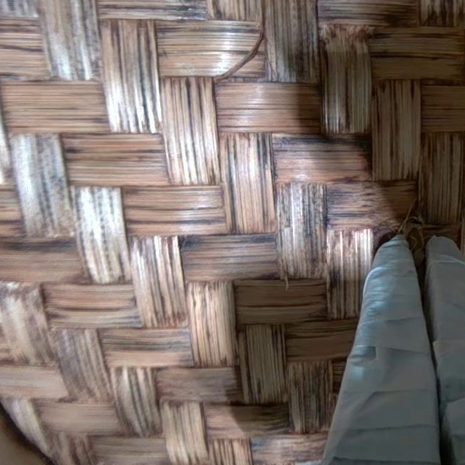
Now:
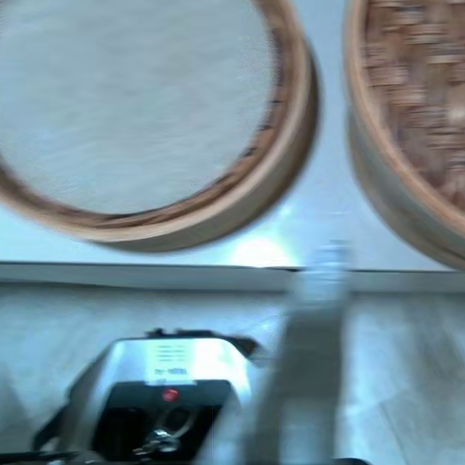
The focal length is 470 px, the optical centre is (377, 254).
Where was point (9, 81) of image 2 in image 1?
out of view
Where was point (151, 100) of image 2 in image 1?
out of view
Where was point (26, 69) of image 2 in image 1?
out of view
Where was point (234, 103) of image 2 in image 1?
out of view
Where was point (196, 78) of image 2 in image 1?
out of view
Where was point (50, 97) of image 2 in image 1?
out of view
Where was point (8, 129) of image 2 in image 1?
out of view
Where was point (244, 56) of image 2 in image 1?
out of view
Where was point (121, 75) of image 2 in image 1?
out of view
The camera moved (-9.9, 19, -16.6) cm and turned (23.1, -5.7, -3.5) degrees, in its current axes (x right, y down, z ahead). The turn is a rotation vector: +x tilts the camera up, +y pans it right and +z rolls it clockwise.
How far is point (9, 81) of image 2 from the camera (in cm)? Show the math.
Same point in image 1: out of view, so can't triangulate
Depth by eye ≈ 36.7 cm
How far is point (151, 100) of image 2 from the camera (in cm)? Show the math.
Same point in image 1: out of view, so can't triangulate
Depth by eye ≈ 37.7 cm
